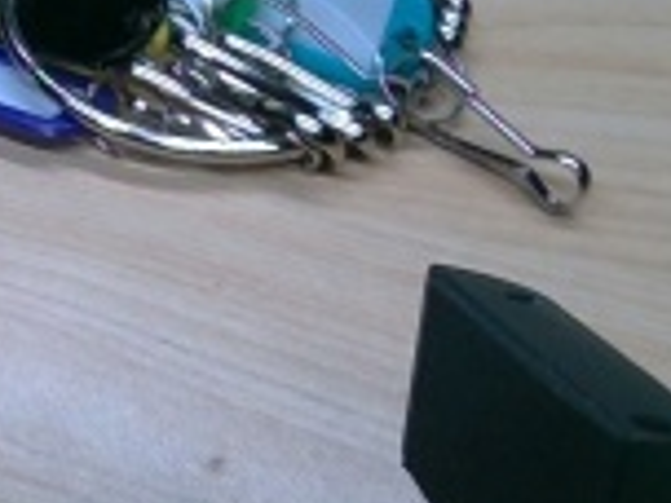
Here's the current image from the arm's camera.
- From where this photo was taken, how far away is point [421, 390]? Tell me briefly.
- Looking through the camera, point [421, 390] is about 10.1 centimetres away.
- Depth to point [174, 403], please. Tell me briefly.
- The estimated depth of point [174, 403] from the camera is 13.7 centimetres.
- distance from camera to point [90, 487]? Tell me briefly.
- In this image, the depth of point [90, 487] is roughly 12.7 centimetres.
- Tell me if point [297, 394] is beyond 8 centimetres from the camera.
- yes
